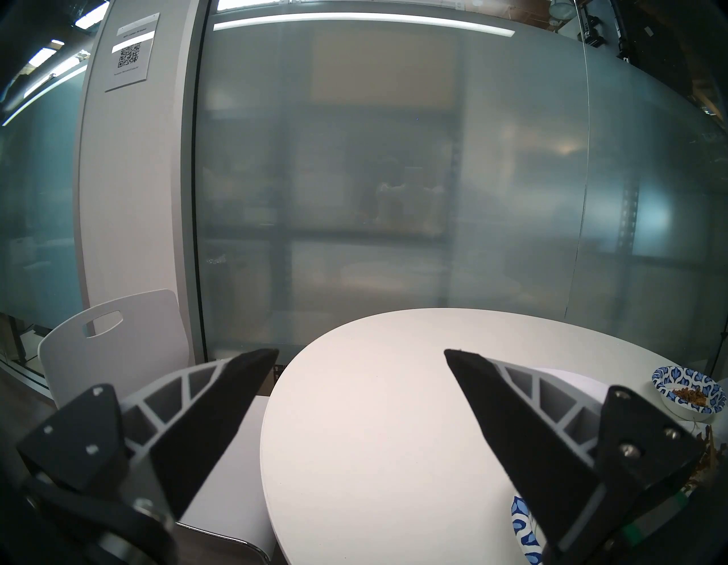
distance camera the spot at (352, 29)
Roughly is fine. 30 in
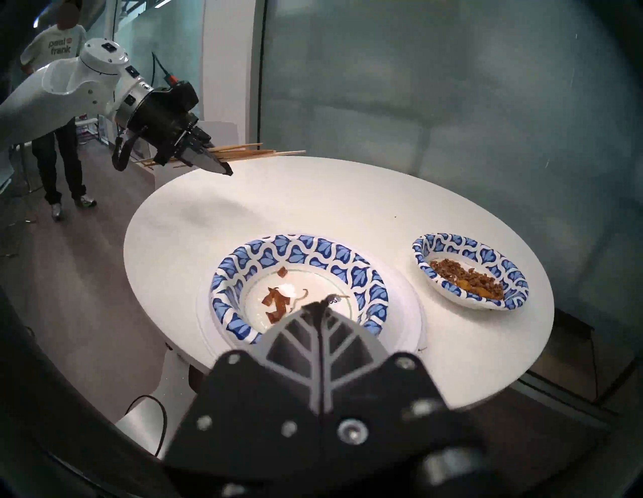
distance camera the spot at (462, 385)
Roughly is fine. 9 in
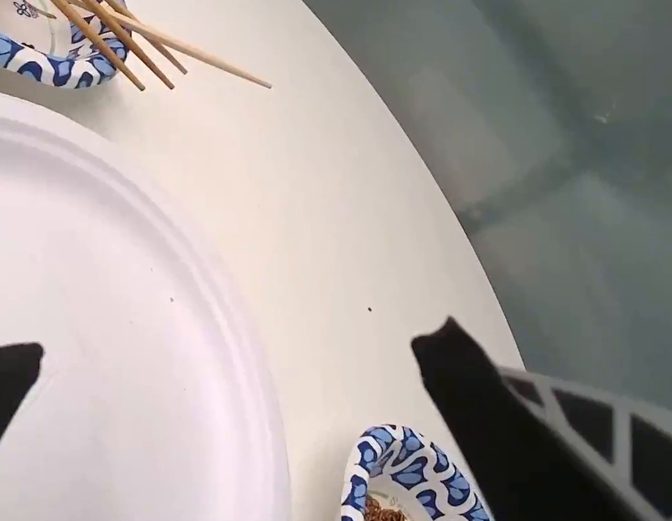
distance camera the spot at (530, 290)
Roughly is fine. 38 in
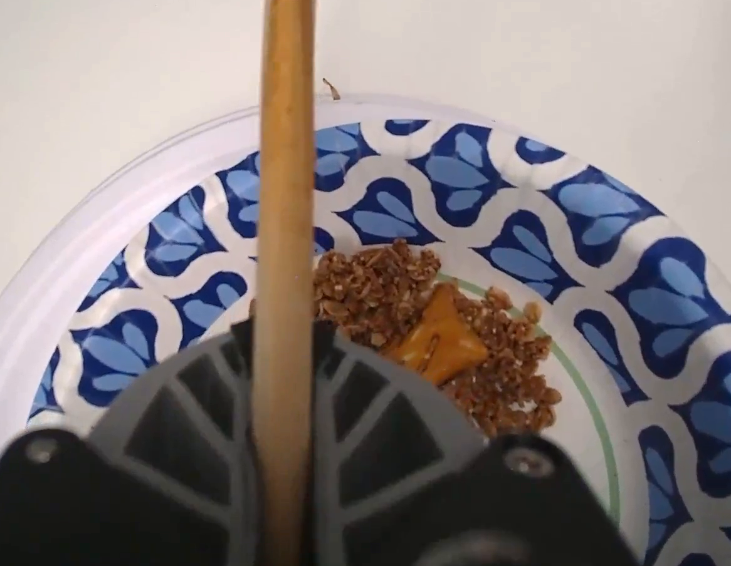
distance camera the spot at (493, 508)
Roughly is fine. 3 in
